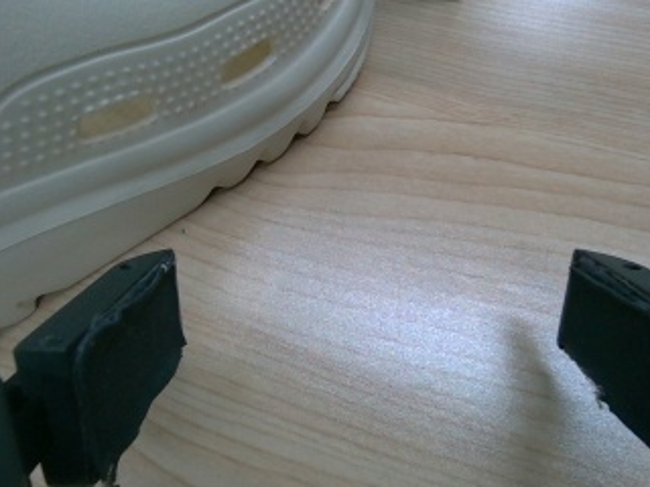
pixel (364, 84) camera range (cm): 16
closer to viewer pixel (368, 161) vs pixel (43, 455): pixel (43, 455)
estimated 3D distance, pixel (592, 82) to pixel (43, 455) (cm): 18
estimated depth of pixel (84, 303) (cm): 7
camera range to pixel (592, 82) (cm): 15
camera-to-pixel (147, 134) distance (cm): 11
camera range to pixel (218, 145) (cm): 12
